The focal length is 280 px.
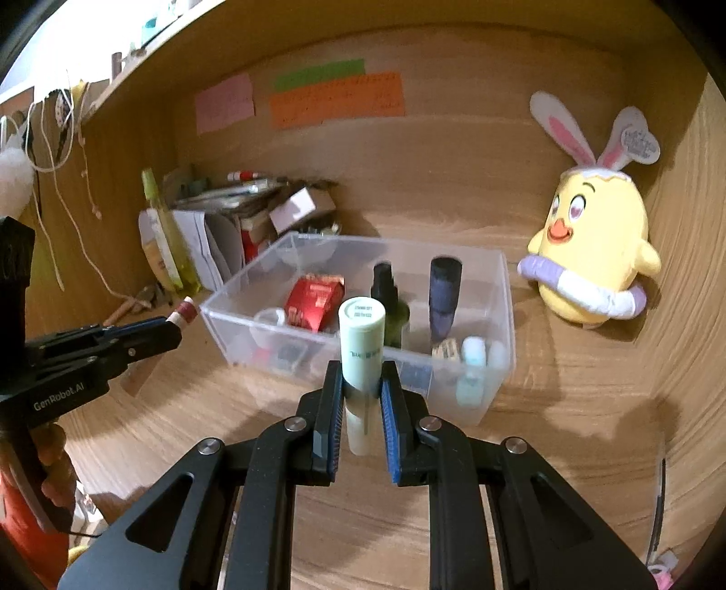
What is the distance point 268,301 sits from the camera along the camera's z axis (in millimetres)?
319

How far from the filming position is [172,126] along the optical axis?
1.333 ft

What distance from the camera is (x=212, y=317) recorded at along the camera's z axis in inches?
9.13

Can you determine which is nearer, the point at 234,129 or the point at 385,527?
the point at 385,527

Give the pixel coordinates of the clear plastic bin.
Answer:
(499,363)

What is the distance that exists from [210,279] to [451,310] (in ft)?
1.12

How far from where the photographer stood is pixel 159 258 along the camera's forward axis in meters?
0.37

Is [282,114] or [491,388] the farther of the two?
[282,114]

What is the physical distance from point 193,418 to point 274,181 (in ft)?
1.14

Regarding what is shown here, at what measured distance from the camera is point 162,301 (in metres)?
0.40

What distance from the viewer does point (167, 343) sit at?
150mm

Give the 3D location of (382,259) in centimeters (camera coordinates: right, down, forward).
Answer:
(2.8, -4.7, 31.4)

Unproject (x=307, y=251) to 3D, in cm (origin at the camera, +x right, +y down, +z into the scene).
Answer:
(-6.3, -6.3, 34.7)

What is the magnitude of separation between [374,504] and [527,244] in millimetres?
380

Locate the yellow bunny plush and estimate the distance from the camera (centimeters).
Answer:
(595, 253), 19.0 centimeters

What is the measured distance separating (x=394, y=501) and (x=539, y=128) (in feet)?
1.40

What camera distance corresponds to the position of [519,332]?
26.7 centimetres

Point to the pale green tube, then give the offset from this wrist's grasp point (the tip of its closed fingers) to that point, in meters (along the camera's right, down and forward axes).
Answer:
[361, 358], offset (0.000, -0.017, -0.033)

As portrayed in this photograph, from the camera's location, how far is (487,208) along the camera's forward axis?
346mm

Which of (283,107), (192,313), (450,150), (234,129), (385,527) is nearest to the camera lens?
(385,527)
